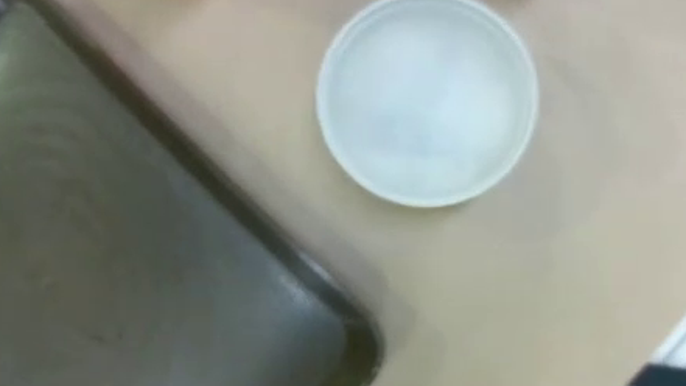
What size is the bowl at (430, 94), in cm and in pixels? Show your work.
Actual size ≈ 12.8 cm
Edge pixels: (349, 21), (505, 177)
Size in pixels = sqrt((505 - 349)^2 + (177 - 21)^2) = 221 px
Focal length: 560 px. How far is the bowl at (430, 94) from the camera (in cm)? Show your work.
Depth = focal length * actual size / size in pixels = 560 * 12.8 / 221 = 32.4 cm
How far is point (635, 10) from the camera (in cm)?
33.5
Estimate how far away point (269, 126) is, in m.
0.322
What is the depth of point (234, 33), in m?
0.318
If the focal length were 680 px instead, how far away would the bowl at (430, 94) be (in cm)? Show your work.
Depth = focal length * actual size / size in pixels = 680 * 12.8 / 221 = 39.4 cm
